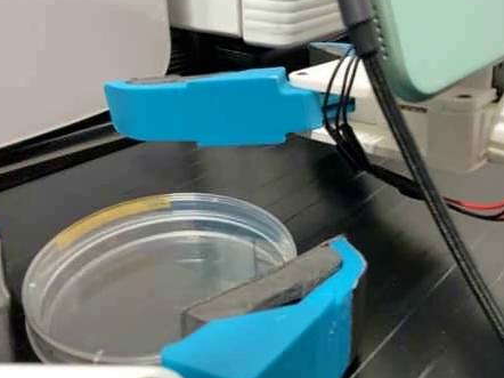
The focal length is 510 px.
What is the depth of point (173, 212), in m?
0.214
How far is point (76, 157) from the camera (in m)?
0.305
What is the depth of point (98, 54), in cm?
31.4
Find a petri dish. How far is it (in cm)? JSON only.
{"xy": [120, 291], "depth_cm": 18.6}
